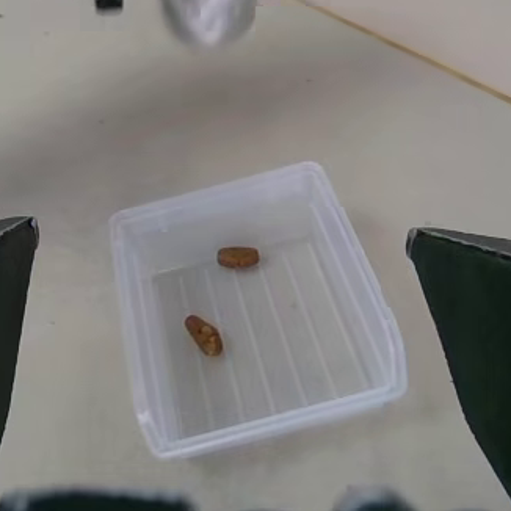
Input: Check whether the width of the box is under 20 centimetres.
1: Yes 2: No
Output: 1
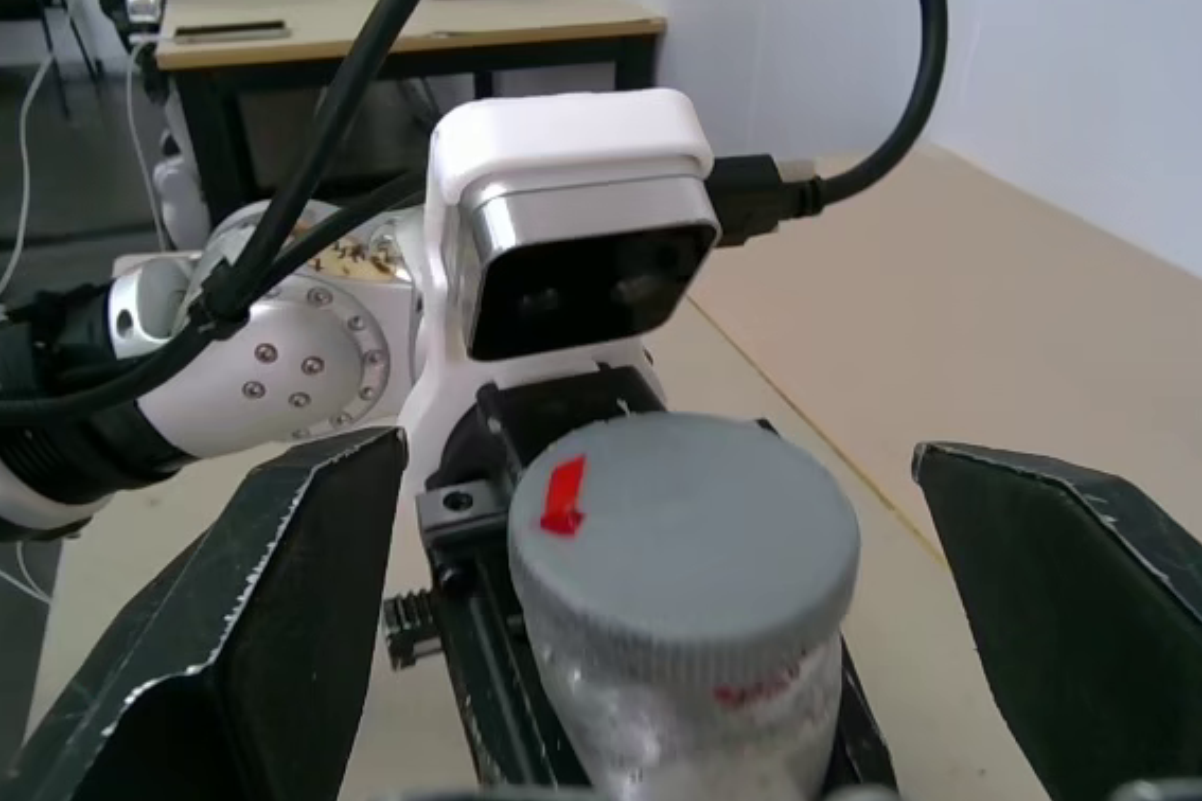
Input: Check whether the width of the round grey lid is under 10 centimetres.
1: Yes 2: No
Output: 1
